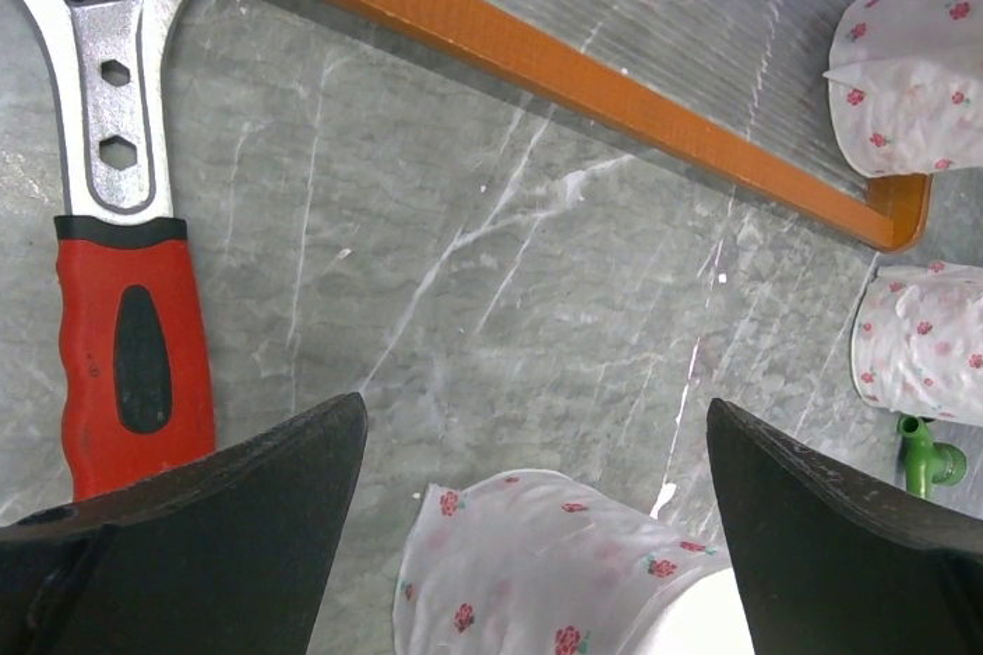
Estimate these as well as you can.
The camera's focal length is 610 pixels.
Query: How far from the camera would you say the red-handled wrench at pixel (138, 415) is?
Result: 6.5 in
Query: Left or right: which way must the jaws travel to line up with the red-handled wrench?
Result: Left
